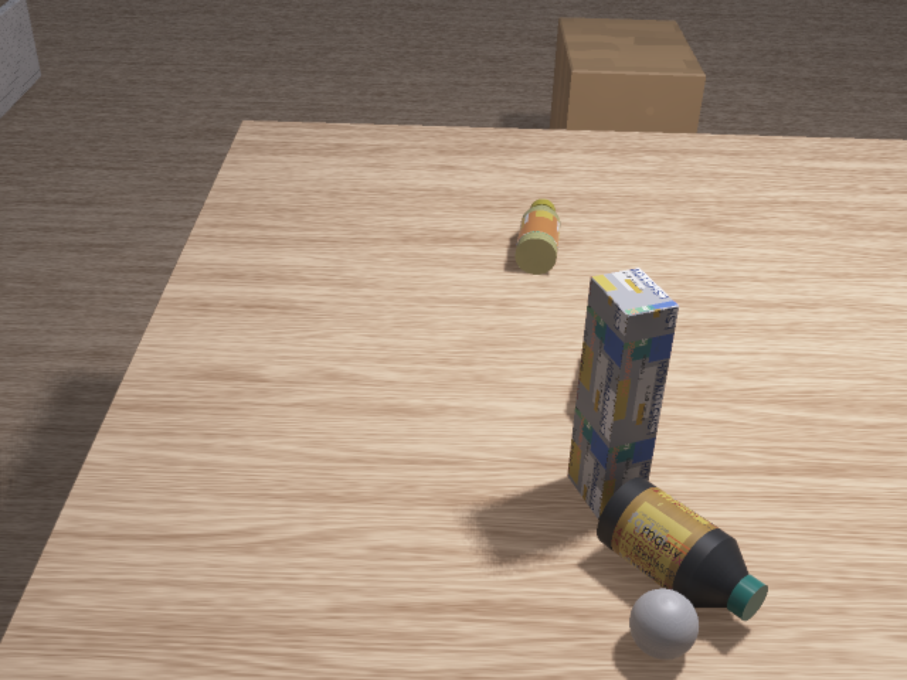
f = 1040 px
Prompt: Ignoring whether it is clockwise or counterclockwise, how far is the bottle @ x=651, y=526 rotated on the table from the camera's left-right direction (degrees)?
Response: 48

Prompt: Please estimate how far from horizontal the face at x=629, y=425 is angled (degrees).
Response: 90

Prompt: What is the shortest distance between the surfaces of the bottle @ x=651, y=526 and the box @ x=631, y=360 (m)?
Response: 0.012

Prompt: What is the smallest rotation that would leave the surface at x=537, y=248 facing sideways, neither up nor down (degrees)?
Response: 0

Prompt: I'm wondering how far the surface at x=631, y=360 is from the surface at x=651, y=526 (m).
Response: 0.122

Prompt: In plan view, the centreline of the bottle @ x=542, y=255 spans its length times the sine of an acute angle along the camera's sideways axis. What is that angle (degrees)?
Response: 7

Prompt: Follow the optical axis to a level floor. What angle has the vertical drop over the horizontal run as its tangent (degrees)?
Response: 34

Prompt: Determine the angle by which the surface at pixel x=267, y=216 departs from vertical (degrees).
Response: 90

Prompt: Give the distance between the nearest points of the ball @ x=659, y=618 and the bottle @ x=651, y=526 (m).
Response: 0.006

